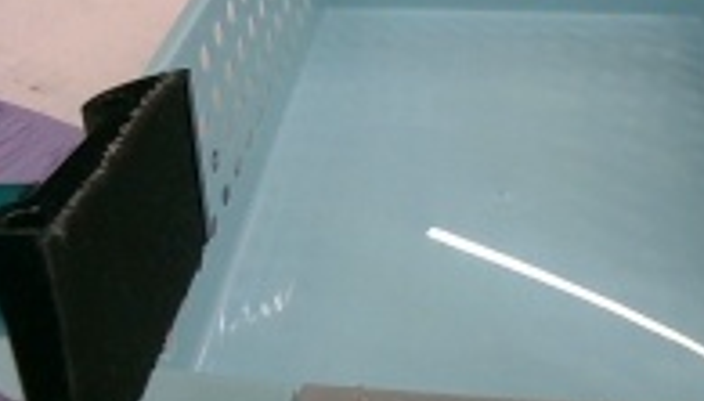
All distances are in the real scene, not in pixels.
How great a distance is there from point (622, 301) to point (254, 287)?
0.406ft

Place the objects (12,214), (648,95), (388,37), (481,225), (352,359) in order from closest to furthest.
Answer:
(12,214), (352,359), (481,225), (648,95), (388,37)

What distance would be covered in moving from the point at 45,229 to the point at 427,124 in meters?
0.265

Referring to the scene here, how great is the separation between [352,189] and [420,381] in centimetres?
9.0

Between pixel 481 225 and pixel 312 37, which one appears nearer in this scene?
pixel 481 225

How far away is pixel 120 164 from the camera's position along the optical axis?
8.5 centimetres

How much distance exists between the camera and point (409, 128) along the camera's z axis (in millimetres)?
329

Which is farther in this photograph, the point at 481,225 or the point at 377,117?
the point at 377,117

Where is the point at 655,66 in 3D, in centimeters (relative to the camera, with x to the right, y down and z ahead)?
(14.0, -6.1, 34.9)

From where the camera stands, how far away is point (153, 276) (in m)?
0.091

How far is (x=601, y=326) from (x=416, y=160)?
3.99 inches

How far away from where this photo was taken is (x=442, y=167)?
0.308 m

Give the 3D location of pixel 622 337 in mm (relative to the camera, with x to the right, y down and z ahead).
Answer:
(86, 43, 245)

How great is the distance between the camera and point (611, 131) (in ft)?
1.044

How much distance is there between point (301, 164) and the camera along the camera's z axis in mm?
316

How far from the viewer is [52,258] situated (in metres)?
0.073

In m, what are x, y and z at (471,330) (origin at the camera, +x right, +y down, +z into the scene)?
(0.038, 0.041, 0.251)

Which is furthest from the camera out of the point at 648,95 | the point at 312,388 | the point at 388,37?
the point at 388,37

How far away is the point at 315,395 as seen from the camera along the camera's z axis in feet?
0.471

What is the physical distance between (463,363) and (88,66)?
24.3 centimetres

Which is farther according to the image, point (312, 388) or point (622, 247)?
point (622, 247)

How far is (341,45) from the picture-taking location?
1.245ft
